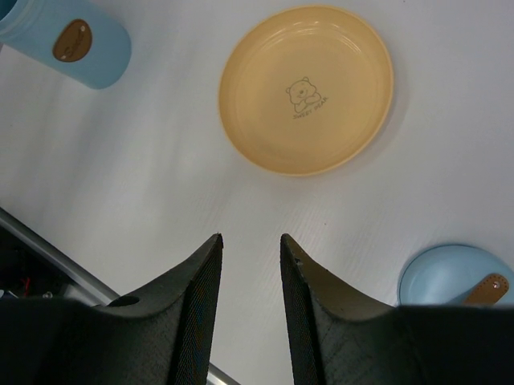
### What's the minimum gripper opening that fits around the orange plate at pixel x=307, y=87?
approximately 7.7 in

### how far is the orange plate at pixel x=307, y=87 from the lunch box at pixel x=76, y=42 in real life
approximately 11.3 in

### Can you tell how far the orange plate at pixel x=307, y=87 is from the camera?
approximately 14.6 in

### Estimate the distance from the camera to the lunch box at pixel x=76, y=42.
approximately 15.0 in

